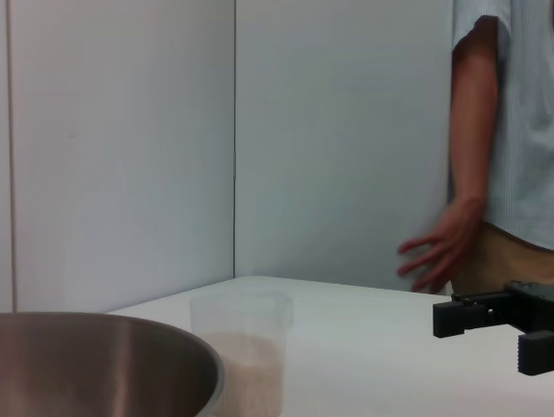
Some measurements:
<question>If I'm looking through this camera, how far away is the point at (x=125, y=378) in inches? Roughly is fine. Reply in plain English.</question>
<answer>It's roughly 13 in from the lens.</answer>
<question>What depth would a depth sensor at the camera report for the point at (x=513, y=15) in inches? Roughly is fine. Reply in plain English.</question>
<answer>That's 35 in.</answer>
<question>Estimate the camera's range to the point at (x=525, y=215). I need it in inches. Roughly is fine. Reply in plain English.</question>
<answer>Approximately 35 in.</answer>
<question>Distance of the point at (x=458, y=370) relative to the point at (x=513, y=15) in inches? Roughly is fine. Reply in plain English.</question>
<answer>approx 24 in</answer>
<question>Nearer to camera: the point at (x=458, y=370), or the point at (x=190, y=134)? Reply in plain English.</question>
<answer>The point at (x=458, y=370), it seems.</answer>
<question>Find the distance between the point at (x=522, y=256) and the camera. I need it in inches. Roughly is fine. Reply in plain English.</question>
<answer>35 in from the camera.</answer>
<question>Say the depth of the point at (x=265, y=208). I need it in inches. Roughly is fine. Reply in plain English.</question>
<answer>It's 37 in away.</answer>
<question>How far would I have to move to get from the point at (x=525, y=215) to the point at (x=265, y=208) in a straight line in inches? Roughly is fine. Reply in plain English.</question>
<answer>It comes to 15 in.</answer>
